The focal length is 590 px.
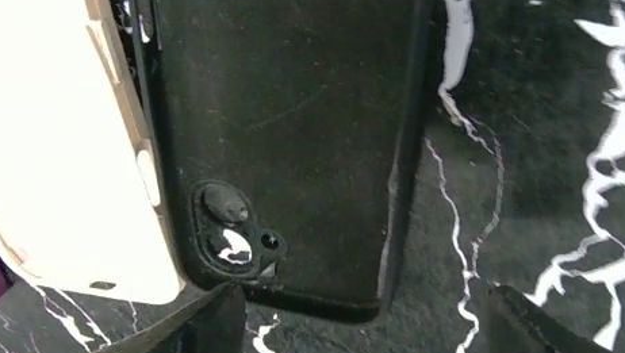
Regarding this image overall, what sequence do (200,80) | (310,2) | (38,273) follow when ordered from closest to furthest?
(310,2) → (200,80) → (38,273)

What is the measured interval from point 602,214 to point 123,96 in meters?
0.14

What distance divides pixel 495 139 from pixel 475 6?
0.04 meters

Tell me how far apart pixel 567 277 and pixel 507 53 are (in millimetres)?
73

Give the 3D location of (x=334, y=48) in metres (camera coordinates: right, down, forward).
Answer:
(0.006, -0.033, 0.157)

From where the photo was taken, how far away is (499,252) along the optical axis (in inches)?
6.80

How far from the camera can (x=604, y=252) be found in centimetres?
16.1

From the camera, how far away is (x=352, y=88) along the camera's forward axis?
6.33 inches

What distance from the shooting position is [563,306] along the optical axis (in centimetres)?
17.5

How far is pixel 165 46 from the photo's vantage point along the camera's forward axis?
0.17m

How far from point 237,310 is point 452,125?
74mm

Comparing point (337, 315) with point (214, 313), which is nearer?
point (214, 313)

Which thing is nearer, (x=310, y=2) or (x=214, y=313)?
(x=214, y=313)

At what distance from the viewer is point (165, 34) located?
17.2 cm

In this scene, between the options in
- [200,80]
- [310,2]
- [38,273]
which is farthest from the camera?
[38,273]

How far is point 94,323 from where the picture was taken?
260 mm

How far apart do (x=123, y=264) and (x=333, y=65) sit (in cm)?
11.6

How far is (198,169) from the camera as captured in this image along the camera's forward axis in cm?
19.3

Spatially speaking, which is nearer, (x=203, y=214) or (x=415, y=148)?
(x=415, y=148)

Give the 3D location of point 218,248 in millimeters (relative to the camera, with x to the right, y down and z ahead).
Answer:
(-32, 25, 208)

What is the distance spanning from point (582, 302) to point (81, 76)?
165 mm

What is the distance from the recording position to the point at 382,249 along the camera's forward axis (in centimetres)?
18.6

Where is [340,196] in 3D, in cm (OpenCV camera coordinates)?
(0.9, 0.6, 18.1)
